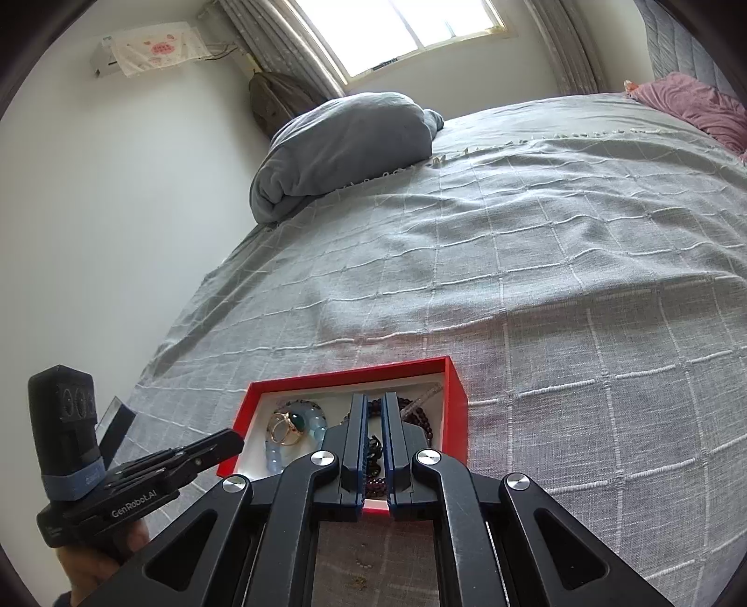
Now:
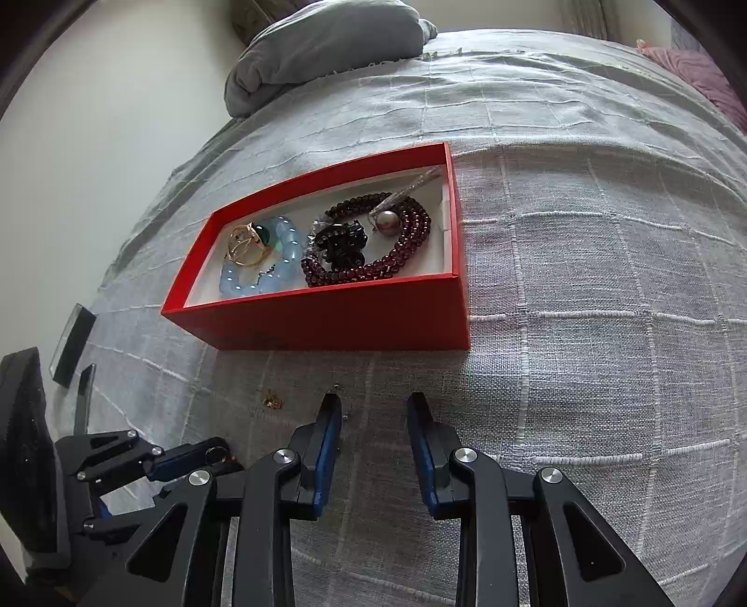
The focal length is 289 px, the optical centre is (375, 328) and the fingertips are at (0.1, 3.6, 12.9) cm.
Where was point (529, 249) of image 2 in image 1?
[522, 431]
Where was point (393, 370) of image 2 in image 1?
[404, 539]
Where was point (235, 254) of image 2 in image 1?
[275, 435]
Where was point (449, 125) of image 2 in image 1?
[459, 274]
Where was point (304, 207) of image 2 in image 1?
[330, 395]
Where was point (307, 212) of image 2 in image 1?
[334, 400]
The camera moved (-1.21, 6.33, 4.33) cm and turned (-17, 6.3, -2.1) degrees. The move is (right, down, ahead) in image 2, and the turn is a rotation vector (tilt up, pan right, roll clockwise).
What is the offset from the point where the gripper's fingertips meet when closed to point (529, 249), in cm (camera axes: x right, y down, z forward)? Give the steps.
In image 1: (522, 431)
Lens distortion: too large to triangulate
Depth by eye ≈ 14.2 cm
Right of the camera ≈ 8.7 cm
Down from the camera ≈ -4.5 cm
Offset = (right, down, depth) - fingertips = (8.7, -4.5, 14.2) - (0.1, 3.6, 12.9) = (8.6, -8.1, 1.3) cm
Between the fingers? no
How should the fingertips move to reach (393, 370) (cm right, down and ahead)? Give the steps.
In image 1: (404, 539)
Lens distortion: too large to triangulate
Depth by eye ≈ 13.7 cm
Right of the camera = (x - centre x) * depth / focal length = (393 - 375) * 13.7 / 289 = 0.9 cm
Down from the camera = (y - centre y) * depth / focal length = (370 - 328) * 13.7 / 289 = 2.0 cm
Offset = (right, down, depth) - fingertips = (0.9, 2.0, 13.7) - (0.1, 3.6, 12.9) = (0.8, -1.6, 0.8) cm
Between the fingers? maybe
